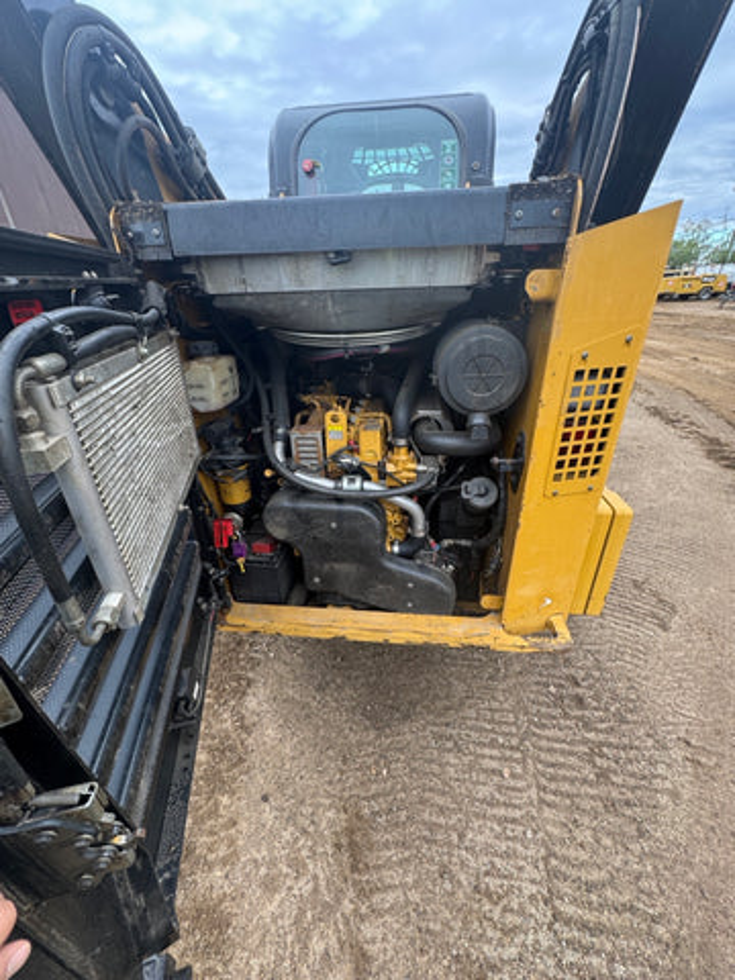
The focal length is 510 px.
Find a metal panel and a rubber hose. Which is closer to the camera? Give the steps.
Metal panel: pixel (350, 223), depth ≈ 105.8 cm
Rubber hose: pixel (278, 384), depth ≈ 144.4 cm
Compare the depths: 105.8 < 144.4
Closer to the camera: metal panel
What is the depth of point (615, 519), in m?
1.339
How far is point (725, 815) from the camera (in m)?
1.164
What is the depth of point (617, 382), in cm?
114.2
